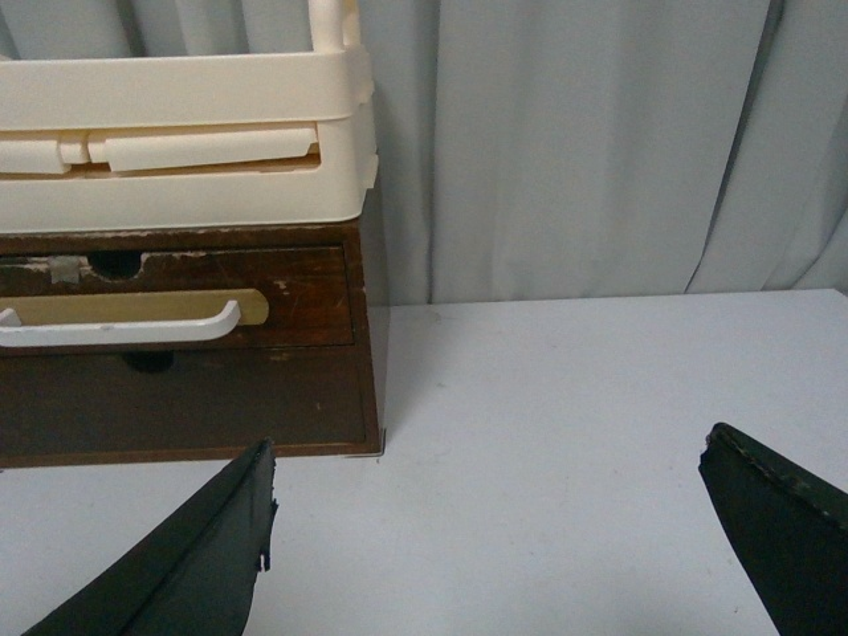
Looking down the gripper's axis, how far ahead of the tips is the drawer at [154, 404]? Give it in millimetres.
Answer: 267 mm
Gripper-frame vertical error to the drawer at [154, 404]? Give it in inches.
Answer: 8.1 in down
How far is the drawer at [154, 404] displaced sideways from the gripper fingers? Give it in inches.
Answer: 9.2 in left
